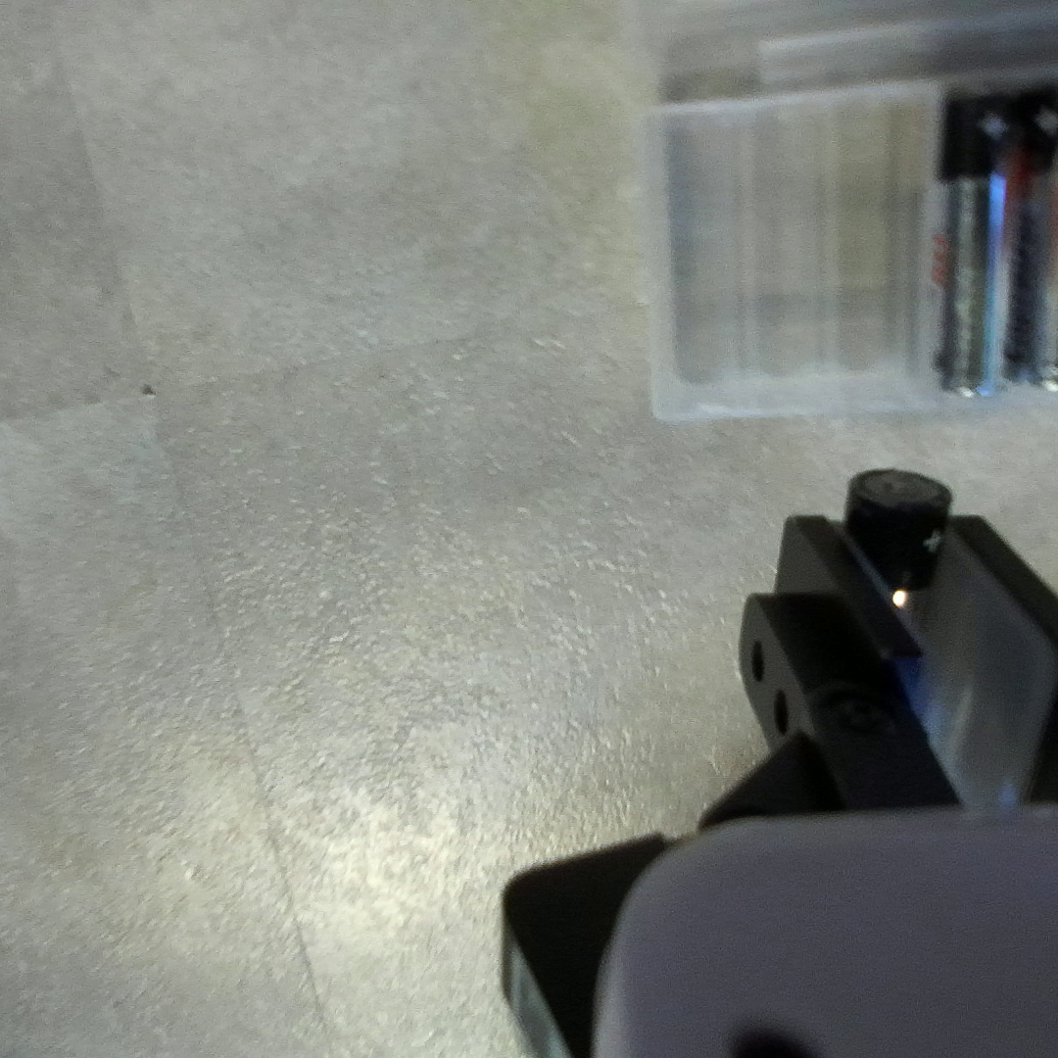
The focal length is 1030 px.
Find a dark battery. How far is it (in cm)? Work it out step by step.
Pixel: (899, 515)
Endpoints: (846, 514), (940, 540)
Size in the image = √((940 - 846)² + (540 - 514)²) = 98 px
True size ≈ 1.3 cm
Distance from the camera = focal length × true size / size in the image = 1030 × 1.3 / 98 = 13.7 cm
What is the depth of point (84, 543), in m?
0.257
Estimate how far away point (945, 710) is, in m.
0.120
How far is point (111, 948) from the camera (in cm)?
29.4
